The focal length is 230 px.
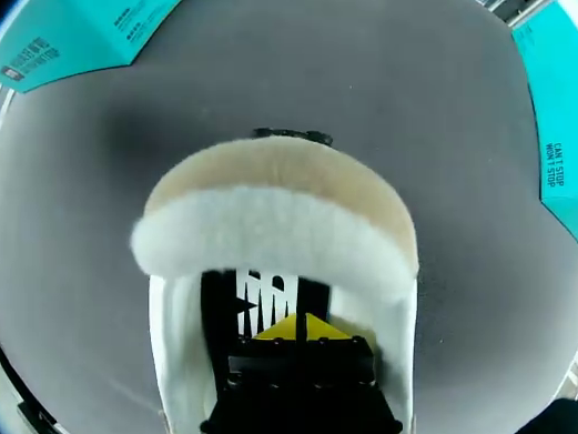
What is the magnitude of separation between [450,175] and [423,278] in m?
0.078

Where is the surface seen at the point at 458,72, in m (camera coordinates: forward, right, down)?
(0.140, 0.151, -0.136)

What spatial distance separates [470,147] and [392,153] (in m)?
0.079

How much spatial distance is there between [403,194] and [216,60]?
0.540 feet

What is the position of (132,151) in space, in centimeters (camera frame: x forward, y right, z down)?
(13.9, -11.6, -4.9)

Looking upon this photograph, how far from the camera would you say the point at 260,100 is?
0.139 metres

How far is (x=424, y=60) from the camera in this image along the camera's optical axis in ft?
0.459

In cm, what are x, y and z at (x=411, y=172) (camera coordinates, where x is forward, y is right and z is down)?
(13.9, 8.1, -3.1)

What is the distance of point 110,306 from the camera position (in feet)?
0.452

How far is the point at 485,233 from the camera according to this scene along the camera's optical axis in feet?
0.455

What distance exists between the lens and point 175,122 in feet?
0.457

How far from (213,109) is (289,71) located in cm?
5.7

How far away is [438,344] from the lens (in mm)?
138

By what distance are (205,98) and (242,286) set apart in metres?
0.125

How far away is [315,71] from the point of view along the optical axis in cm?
14.0

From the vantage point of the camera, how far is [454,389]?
13.7 cm

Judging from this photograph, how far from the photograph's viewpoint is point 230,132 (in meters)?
0.139

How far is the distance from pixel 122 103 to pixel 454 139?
0.873 ft
